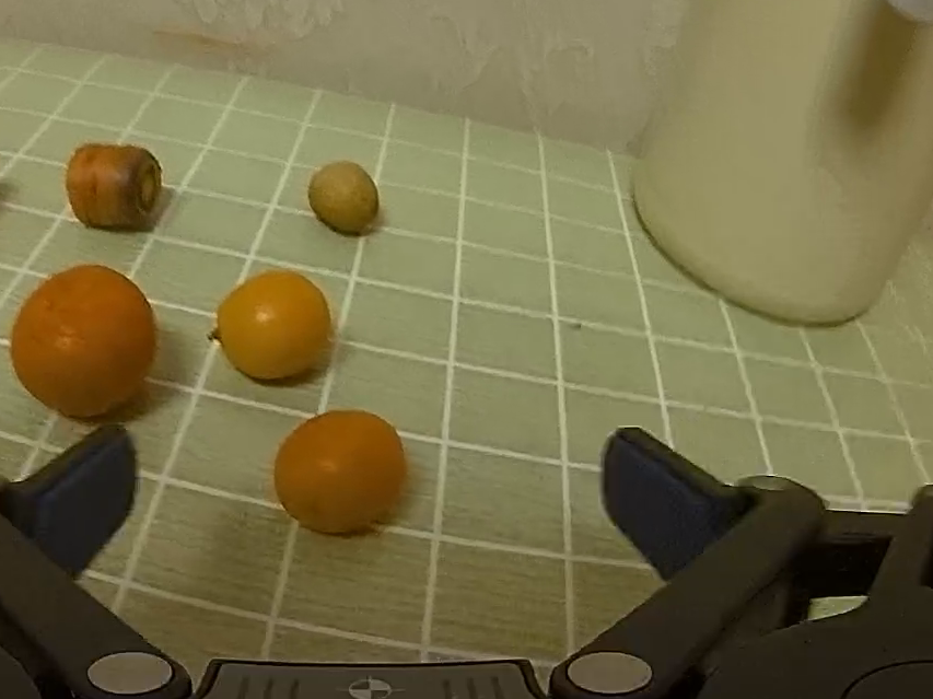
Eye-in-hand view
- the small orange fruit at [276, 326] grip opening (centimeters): 3.4
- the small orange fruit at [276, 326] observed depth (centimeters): 23.8
